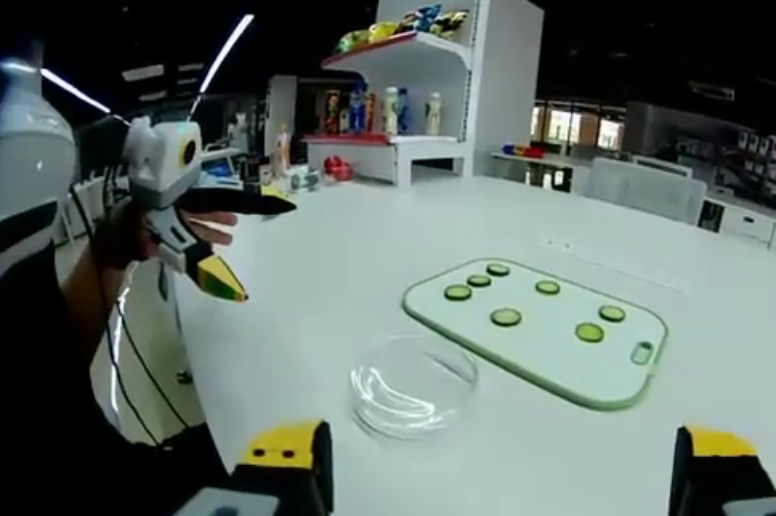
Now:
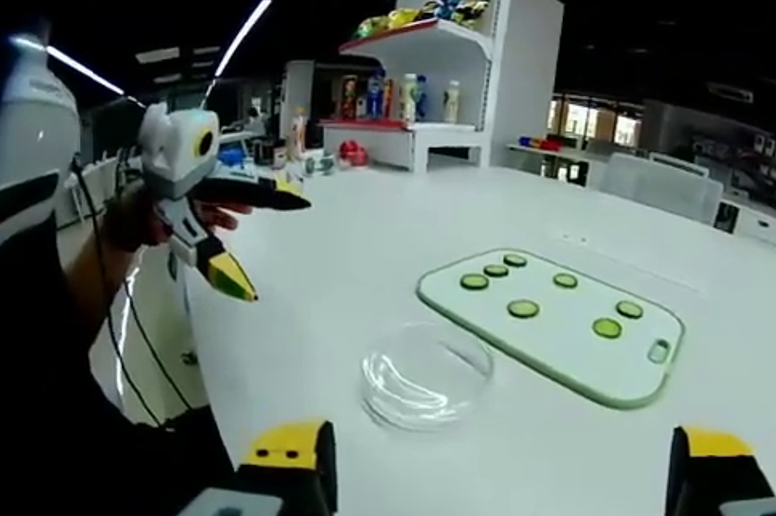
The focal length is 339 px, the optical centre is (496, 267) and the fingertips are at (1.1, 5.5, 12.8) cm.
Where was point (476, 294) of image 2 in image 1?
[460, 304]
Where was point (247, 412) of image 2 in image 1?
[242, 426]
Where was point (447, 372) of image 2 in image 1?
[434, 382]
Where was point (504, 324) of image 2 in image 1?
[487, 333]
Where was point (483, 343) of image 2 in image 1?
[467, 352]
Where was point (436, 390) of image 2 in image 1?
[424, 398]
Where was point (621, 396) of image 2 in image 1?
[603, 398]
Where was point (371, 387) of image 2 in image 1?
[360, 398]
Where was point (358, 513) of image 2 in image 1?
out of view
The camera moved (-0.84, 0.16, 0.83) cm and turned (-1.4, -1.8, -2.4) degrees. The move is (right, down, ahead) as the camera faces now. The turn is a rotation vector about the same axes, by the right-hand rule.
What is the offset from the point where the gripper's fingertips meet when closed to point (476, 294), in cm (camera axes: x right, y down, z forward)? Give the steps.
In image 1: (460, 304)
Lens distortion: small
Corrected for the turn = (460, 304) rotated by (1.4, 1.8, 2.4) degrees = (469, 294)
Parallax in x = 469 - 476 = -7 px, too small to triangulate
Depth ≈ 38.3 cm
Right of the camera = (x - centre x) * depth / focal length = (476 - 496) * 38.3 / 339 = -2.3 cm
Down from the camera = (y - centre y) * depth / focal length = (294 - 267) * 38.3 / 339 = 3.1 cm
Offset = (right, down, depth) - fingertips = (-2.3, 3.1, 38.3) - (1.1, 5.5, 12.8) = (-3.4, -2.4, 25.5) cm
If I closed now, would that point be between the fingertips? no
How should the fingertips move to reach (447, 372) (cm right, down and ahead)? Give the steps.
In image 1: (434, 382)
Lens distortion: small
Corrected for the turn = (434, 382) rotated by (1.4, 1.8, 2.4) degrees = (441, 370)
Parallax in x = 441 - 447 = -6 px, too small to triangulate
Depth ≈ 27.0 cm
Right of the camera ≈ -4.1 cm
Down from the camera ≈ 8.8 cm
Offset = (right, down, depth) - fingertips = (-4.1, 8.8, 27.0) - (1.1, 5.5, 12.8) = (-5.2, 3.3, 14.2) cm
If I closed now, would that point be between the fingertips? no
